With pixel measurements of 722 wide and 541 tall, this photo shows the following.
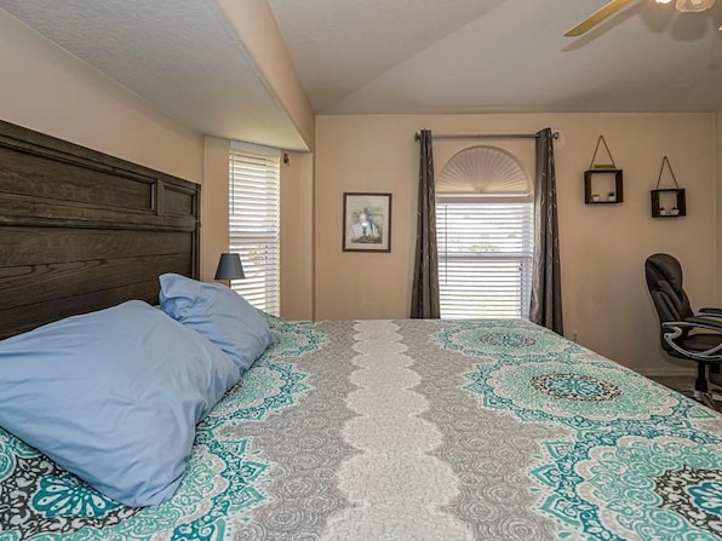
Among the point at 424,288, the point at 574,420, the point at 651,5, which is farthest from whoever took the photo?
the point at 424,288

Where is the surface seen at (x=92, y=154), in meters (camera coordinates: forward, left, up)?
(1.55, 1.07, 0.47)

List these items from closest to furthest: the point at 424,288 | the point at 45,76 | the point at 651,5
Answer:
the point at 45,76, the point at 651,5, the point at 424,288

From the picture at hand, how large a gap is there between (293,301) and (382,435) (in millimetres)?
2742

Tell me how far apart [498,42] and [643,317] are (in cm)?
290

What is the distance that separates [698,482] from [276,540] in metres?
0.87

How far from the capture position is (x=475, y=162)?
152 inches

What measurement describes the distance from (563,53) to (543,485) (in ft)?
10.1

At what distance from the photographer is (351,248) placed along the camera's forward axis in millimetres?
3862

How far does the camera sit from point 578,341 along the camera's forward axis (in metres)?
3.83

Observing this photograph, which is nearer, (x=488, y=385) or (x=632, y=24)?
(x=488, y=385)

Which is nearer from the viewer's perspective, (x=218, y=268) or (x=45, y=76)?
(x=45, y=76)

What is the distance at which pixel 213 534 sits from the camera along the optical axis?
2.30ft

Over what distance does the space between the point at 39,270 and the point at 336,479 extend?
47.6 inches

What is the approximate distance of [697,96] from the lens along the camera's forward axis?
11.2ft

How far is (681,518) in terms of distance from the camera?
73 centimetres

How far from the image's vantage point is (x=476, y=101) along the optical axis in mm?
3503

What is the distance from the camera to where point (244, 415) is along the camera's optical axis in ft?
3.88

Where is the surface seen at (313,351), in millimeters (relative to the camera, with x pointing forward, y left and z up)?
(1907, 233, -393)

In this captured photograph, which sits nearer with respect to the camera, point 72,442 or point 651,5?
point 72,442

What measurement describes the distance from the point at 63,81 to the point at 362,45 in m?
1.78

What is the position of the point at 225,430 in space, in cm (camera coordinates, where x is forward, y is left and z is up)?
(109, 38, -44)

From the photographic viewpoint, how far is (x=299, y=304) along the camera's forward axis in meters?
3.74
